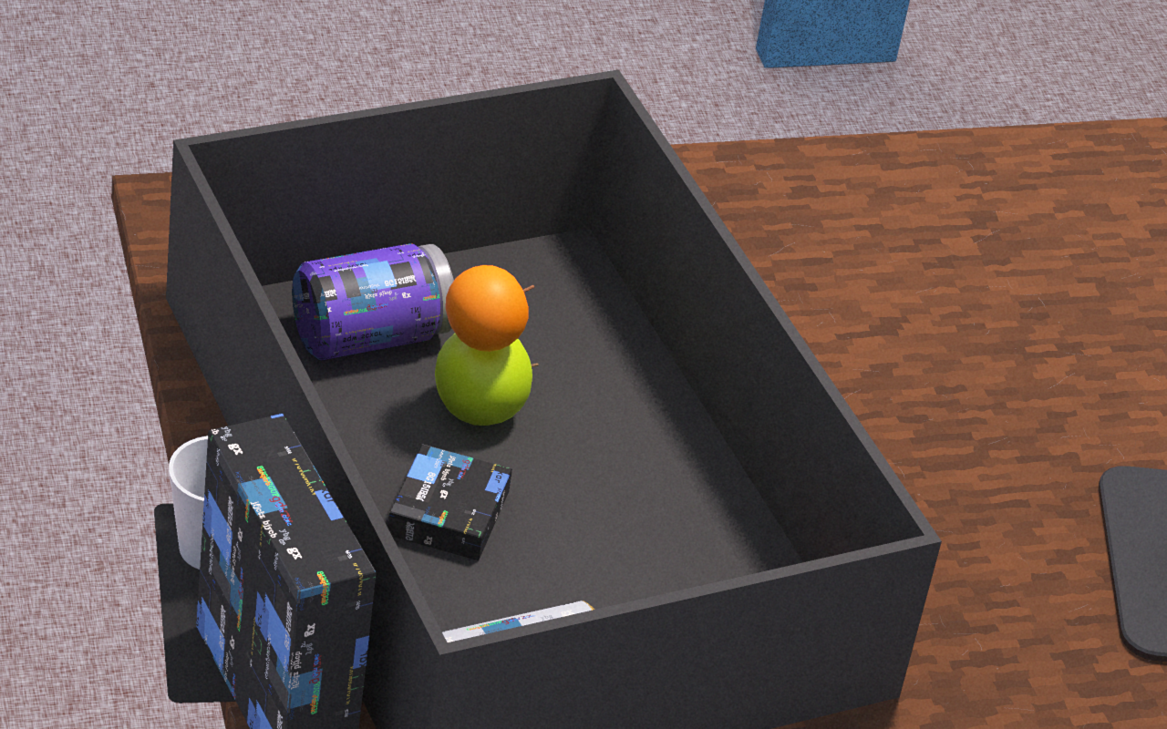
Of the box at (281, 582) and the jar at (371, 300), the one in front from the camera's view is the box.
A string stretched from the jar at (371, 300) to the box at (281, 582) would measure 0.46 m.
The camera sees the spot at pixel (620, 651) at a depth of 2.35 m.
